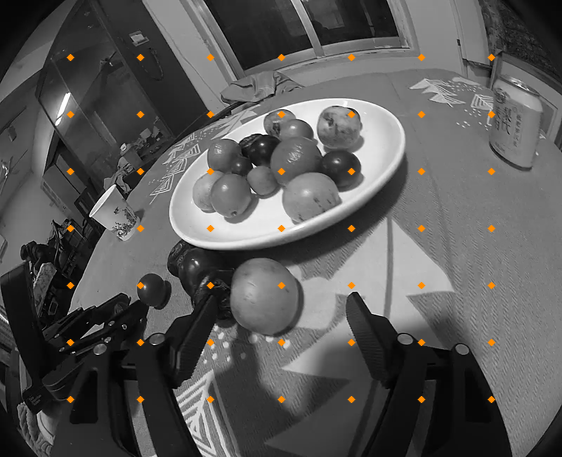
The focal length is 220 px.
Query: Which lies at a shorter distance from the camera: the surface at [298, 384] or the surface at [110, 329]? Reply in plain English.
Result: Looks like the surface at [298, 384].
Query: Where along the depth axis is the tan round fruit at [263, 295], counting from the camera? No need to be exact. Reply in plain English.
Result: 11 cm from the camera.
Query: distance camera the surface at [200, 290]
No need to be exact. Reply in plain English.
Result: I'd say 12 cm.
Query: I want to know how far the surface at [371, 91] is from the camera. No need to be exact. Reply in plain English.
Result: I'd estimate 30 cm.
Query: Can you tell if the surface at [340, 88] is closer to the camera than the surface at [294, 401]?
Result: No.
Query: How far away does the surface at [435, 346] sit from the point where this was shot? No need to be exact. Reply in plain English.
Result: Its depth is about 8 cm.
